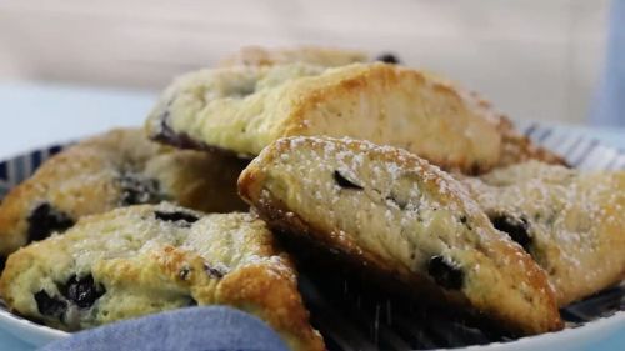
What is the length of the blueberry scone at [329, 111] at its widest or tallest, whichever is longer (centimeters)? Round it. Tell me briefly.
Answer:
close to 10cm
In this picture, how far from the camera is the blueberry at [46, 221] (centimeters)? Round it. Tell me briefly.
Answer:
43cm.
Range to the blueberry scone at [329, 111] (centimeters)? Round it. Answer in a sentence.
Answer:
It's about 40cm away.
